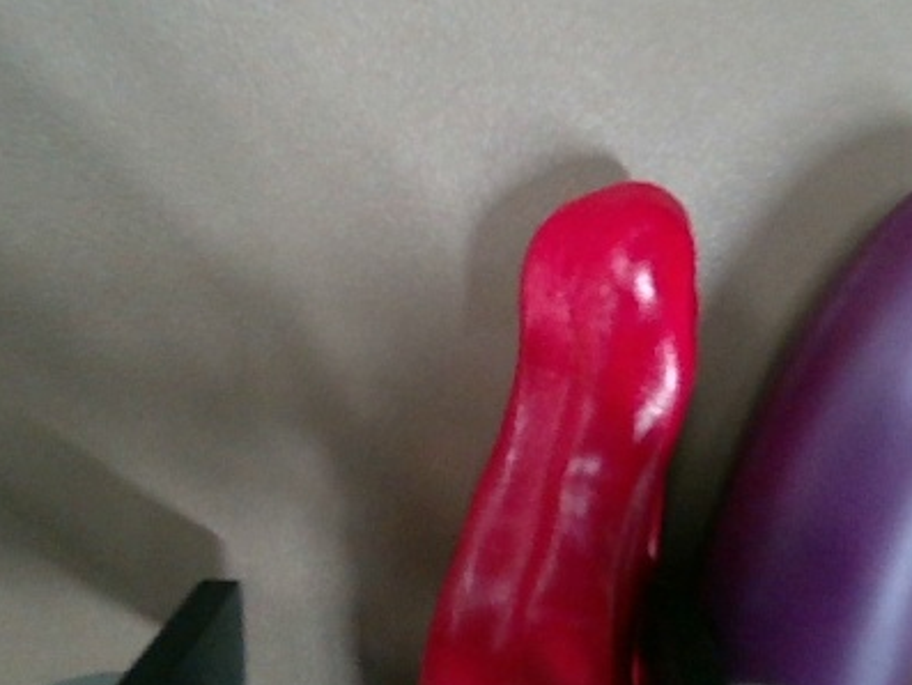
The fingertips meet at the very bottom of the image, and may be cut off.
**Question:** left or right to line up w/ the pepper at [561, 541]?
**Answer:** To center on the pepper at [561, 541], the arm must translate right.

